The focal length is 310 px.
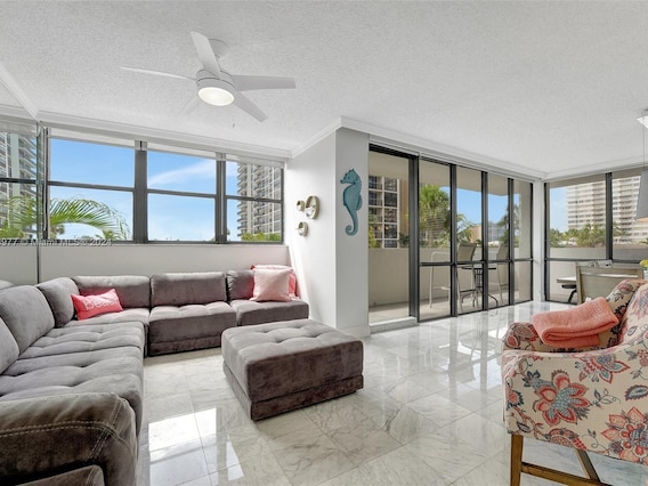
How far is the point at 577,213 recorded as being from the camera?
18.1ft

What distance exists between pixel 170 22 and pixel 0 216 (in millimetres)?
2255

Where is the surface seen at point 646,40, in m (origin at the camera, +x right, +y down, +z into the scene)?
(2.16, -1.35, 2.02)

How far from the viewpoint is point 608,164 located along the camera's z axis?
16.5 ft

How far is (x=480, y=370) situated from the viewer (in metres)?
2.74

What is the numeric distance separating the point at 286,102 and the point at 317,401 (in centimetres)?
266

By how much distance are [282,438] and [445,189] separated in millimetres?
4104

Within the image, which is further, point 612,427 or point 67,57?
point 67,57

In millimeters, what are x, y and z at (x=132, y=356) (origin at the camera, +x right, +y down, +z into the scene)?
(-1225, 729, 2026)

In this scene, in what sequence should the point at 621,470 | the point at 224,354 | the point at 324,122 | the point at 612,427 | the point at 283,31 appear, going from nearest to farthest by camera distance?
the point at 612,427 < the point at 621,470 < the point at 283,31 < the point at 224,354 < the point at 324,122

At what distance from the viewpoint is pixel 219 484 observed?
1.46 metres

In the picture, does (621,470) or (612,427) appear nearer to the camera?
(612,427)

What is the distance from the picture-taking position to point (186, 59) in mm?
2398

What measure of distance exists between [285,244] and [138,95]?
2606 mm

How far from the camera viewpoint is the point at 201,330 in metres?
3.32

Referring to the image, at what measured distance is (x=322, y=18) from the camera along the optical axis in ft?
6.31

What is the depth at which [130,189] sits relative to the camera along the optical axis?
3975mm

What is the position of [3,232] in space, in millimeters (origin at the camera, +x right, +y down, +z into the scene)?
(-2800, -97, 2787)

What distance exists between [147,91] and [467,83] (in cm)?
285

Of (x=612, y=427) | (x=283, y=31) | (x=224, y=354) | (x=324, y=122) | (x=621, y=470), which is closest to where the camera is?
(x=612, y=427)

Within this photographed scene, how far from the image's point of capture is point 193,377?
8.78ft

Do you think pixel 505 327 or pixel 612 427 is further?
pixel 505 327

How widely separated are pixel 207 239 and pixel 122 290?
123 cm
